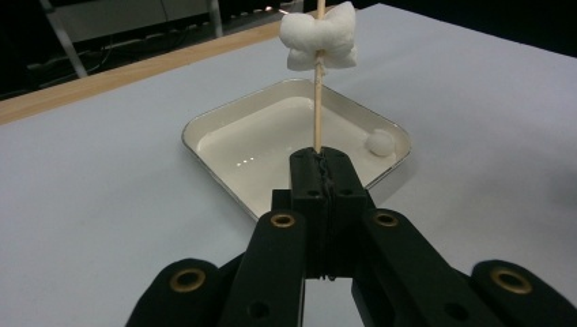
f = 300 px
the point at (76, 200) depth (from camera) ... 8.6 in
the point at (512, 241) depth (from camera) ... 7.7 in
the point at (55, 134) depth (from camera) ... 10.8 in
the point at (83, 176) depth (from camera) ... 9.3 in
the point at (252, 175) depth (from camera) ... 9.3 in
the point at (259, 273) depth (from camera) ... 2.2 in
